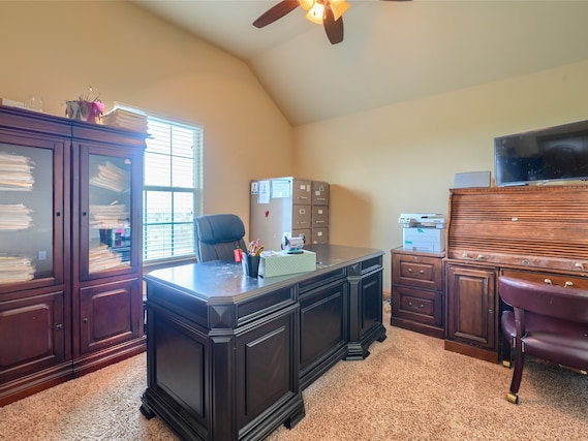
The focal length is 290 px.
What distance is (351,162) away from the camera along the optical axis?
4294 mm

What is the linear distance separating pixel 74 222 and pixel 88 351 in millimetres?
1000

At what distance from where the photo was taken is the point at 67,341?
83.7 inches

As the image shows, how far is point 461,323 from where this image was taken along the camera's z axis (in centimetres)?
250

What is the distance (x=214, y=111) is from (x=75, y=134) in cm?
189

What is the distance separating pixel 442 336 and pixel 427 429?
1325 millimetres

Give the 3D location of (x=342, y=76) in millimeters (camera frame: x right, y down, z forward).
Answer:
(643, -1892, 3762)

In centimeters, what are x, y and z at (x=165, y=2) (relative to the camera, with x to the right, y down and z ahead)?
(-130, -222, 293)

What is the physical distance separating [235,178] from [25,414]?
9.86 feet

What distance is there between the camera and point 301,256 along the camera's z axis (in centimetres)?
183

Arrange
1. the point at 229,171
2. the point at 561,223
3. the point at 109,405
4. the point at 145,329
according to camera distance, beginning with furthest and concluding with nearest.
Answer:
the point at 229,171, the point at 145,329, the point at 561,223, the point at 109,405

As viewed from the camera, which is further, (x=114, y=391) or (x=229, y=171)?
(x=229, y=171)

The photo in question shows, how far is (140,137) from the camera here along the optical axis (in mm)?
2495

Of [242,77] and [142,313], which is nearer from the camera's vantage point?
[142,313]

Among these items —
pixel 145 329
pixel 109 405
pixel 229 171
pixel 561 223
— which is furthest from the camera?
pixel 229 171

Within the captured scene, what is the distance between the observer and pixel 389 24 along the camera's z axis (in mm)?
3017

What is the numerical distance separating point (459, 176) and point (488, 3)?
156 cm

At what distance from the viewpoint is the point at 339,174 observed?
14.5ft

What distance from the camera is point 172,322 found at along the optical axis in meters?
1.57

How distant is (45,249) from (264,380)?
185 cm

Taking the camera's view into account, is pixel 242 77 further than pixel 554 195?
Yes

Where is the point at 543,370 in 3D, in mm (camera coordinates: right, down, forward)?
(1948, 1172, 2208)

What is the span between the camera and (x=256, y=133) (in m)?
4.33
